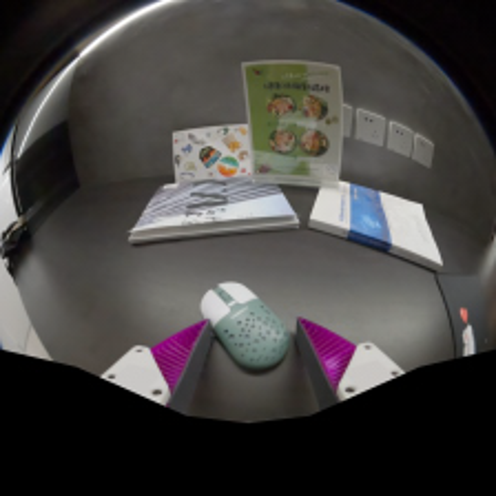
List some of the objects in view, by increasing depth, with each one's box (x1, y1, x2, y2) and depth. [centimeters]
green computer mouse: [202, 283, 290, 370]; 16.4 cm
white and blue book: [310, 182, 443, 268]; 32.6 cm
green menu sign: [241, 60, 343, 186]; 33.1 cm
white wall socket: [356, 108, 385, 146]; 34.6 cm
striped magazine: [128, 177, 299, 244]; 36.8 cm

